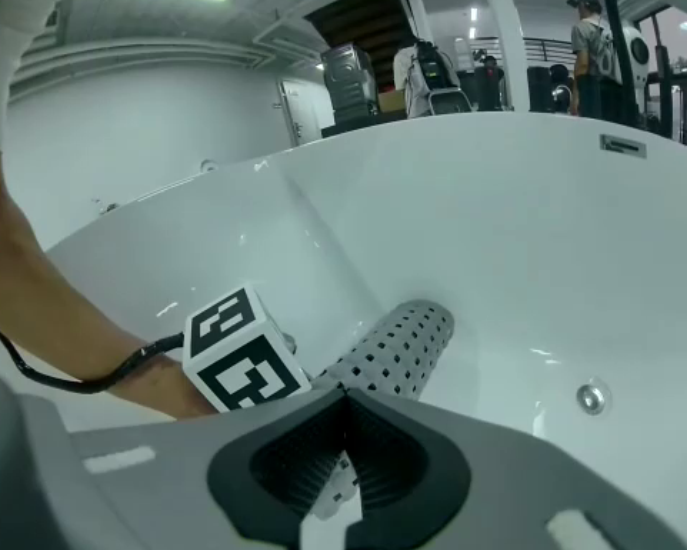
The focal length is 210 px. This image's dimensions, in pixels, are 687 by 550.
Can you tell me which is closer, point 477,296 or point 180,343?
point 180,343

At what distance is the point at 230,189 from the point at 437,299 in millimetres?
464

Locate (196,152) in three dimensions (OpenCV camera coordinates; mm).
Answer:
(-1941, -1638, 2324)

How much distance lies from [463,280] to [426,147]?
25.0 cm

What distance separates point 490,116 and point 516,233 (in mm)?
202

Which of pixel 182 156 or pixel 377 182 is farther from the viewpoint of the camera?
pixel 182 156

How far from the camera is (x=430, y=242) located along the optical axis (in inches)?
15.14

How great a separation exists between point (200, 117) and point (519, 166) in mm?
3590

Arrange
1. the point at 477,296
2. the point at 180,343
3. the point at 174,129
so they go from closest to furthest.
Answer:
the point at 180,343 → the point at 477,296 → the point at 174,129

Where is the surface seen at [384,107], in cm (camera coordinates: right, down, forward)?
(45.2, -185.6, 203.6)

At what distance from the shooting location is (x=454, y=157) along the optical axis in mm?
313

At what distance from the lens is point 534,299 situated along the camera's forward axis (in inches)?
12.69

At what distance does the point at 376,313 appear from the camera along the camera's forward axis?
18.37 inches

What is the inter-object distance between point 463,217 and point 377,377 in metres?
0.301

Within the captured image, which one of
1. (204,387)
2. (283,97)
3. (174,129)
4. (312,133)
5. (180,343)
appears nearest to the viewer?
(204,387)

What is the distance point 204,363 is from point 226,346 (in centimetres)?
1.8

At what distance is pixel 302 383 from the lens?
12.6 centimetres

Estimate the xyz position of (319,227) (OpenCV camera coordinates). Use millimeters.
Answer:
(-52, -101, 453)

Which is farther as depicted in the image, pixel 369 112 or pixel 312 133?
pixel 312 133

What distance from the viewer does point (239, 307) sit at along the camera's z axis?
137mm

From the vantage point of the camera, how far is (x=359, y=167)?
387mm

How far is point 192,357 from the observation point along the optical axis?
10.9cm

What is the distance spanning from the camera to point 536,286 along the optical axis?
1.036 ft
